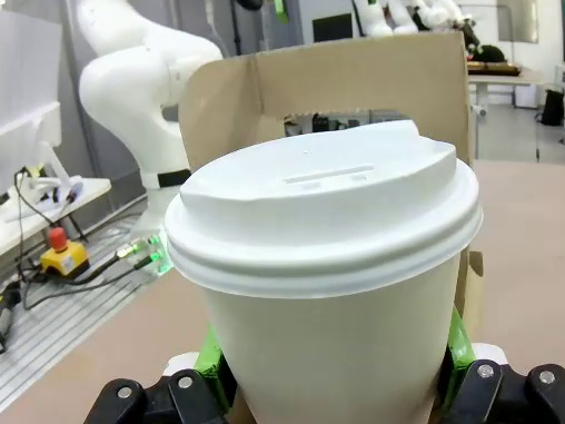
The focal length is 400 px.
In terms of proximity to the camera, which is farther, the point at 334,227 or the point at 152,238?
the point at 152,238

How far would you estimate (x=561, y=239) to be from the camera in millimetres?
378

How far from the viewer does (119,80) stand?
546 millimetres

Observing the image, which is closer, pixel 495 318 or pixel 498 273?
pixel 495 318

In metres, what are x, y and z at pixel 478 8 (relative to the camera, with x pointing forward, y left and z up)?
(4.845, -2.782, 2.957)

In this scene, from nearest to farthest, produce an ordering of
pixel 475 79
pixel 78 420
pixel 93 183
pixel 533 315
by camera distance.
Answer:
pixel 78 420 < pixel 533 315 < pixel 93 183 < pixel 475 79

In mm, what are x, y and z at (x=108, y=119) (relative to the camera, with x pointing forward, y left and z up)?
(581, 272, 142)

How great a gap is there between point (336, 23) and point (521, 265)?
2.694 metres

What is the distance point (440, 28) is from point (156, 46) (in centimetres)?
164.4

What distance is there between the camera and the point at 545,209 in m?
0.447

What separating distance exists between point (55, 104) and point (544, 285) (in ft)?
4.221

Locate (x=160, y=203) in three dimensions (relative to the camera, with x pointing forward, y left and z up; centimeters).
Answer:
(67.7, 20.9, 1.5)

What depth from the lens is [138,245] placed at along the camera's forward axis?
72.0 cm

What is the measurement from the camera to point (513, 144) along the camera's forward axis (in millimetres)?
3311

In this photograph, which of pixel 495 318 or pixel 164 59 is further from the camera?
pixel 164 59

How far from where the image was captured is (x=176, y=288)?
41.7 centimetres

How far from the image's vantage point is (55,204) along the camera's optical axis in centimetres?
86.3

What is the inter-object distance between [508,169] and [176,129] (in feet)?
1.798

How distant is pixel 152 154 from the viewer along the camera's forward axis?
24.91 inches

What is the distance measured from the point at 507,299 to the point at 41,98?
1.180 meters

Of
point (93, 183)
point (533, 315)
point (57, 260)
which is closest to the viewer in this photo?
point (533, 315)

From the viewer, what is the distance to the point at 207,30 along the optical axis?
13.776 feet

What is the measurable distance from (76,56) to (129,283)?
11.092ft
